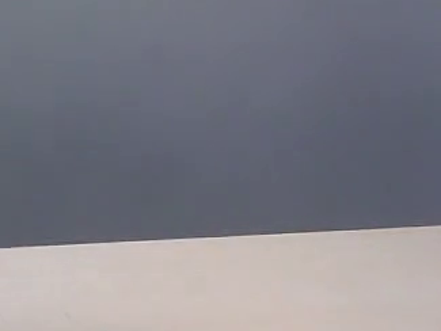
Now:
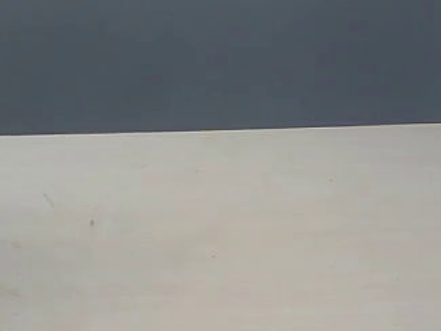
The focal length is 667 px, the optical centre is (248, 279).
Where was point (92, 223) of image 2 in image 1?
out of view
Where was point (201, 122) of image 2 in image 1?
[207, 225]
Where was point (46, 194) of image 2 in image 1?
[62, 308]
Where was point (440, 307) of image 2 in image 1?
out of view
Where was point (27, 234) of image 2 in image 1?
out of view
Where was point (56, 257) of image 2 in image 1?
out of view
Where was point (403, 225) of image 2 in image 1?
out of view
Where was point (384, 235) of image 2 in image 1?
out of view
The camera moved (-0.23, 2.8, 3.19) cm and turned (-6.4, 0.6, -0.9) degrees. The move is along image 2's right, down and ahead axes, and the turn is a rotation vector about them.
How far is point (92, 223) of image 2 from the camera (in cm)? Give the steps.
Same point in image 1: out of view, so can't triangulate
Estimated depth ~ 52.9 cm
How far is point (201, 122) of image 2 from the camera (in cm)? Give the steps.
Same point in image 1: (207, 225)
Lens distortion: small
With the camera's turn undone = (207, 225) rotated by (6.4, -0.6, 0.9) degrees = (201, 148)
Disparity in y = 148 - 122 = 26 px
Pixels from centre = 148 - 279 = -131 px
Depth = (focal length * move down - pixels from centre * move ahead) / disparity = (667 * 2.8 - (-131) * 3.19) / 26 = (1867.6 - (-417.89)) / 26 = 2285.49 / 26 = 87.9 cm
